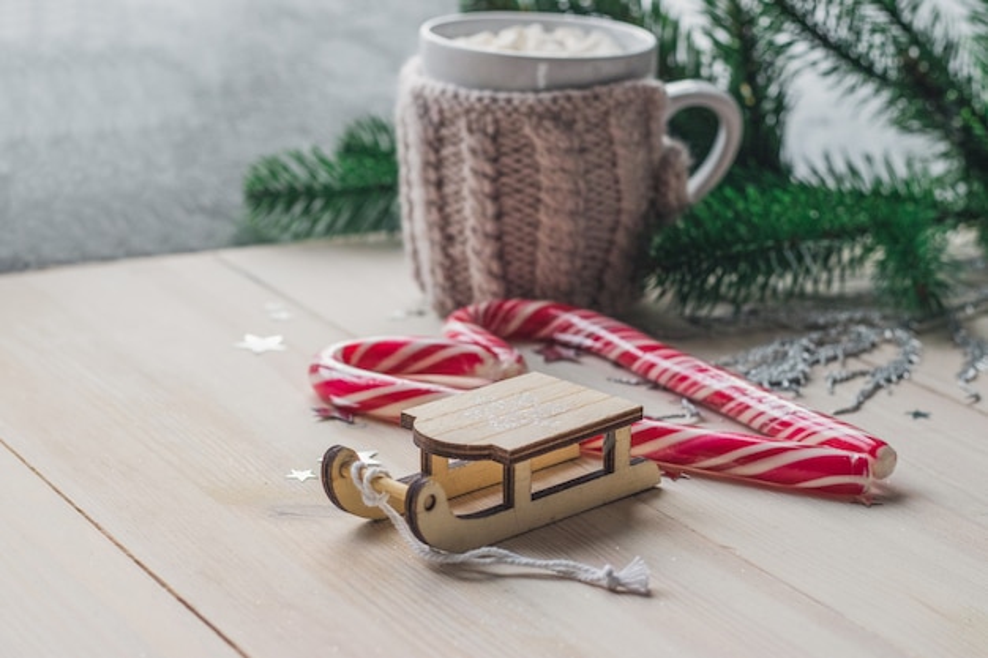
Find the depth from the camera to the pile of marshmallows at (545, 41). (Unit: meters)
0.721m.
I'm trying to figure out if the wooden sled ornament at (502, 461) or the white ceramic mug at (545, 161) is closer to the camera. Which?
The wooden sled ornament.
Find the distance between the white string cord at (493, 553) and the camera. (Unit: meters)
0.566m.
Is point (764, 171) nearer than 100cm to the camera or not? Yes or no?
Yes.
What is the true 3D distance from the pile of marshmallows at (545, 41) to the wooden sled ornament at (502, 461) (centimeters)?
20.3cm.
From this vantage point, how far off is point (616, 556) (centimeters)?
57.2cm.
